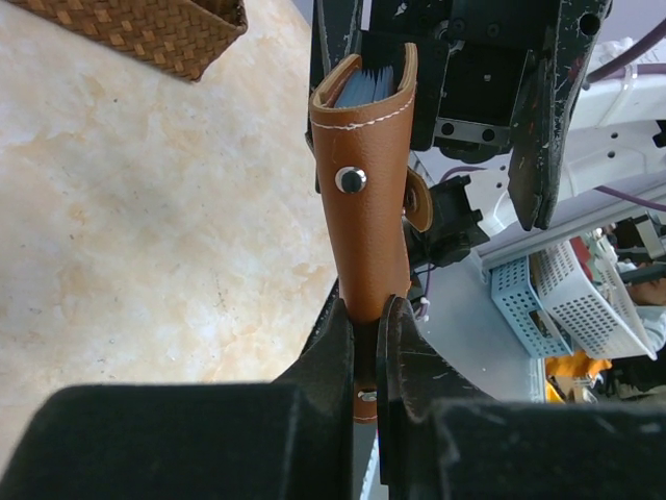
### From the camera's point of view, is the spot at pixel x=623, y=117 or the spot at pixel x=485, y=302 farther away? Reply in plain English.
Seen from the camera, of the spot at pixel x=485, y=302 and the spot at pixel x=623, y=117 the further one is the spot at pixel x=485, y=302.

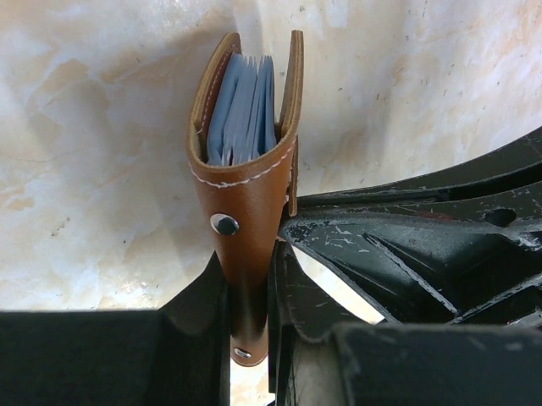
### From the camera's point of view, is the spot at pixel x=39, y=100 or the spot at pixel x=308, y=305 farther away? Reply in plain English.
Seen from the camera, of the spot at pixel x=308, y=305 and the spot at pixel x=39, y=100 the further one is the spot at pixel x=39, y=100.

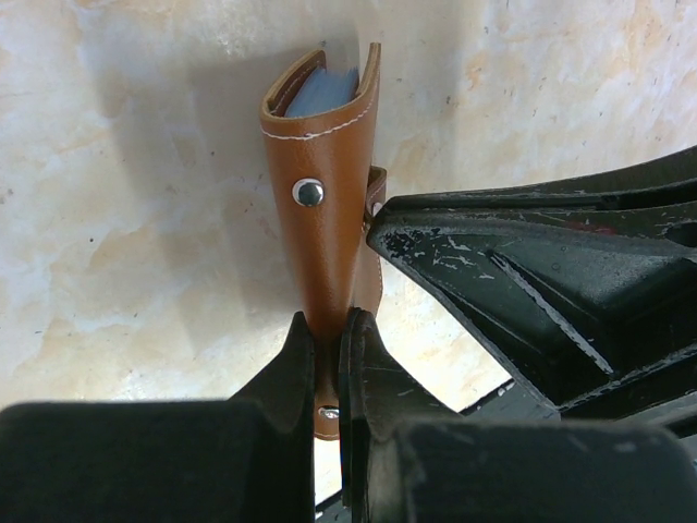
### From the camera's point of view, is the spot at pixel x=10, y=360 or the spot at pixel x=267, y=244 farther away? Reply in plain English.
Seen from the camera, of the spot at pixel x=267, y=244 and the spot at pixel x=10, y=360 the further one is the spot at pixel x=267, y=244.

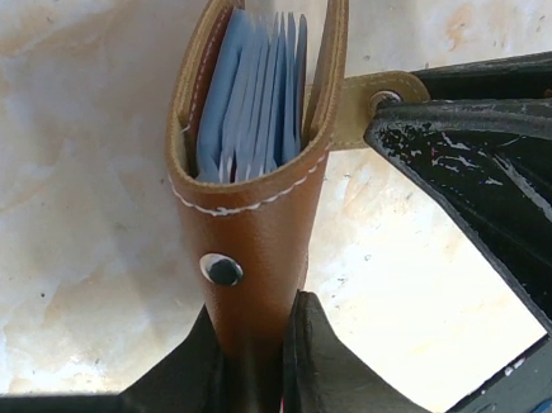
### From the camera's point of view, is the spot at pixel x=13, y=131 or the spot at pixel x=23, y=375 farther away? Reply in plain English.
Seen from the camera, of the spot at pixel x=23, y=375 and the spot at pixel x=13, y=131 the further one is the spot at pixel x=23, y=375.

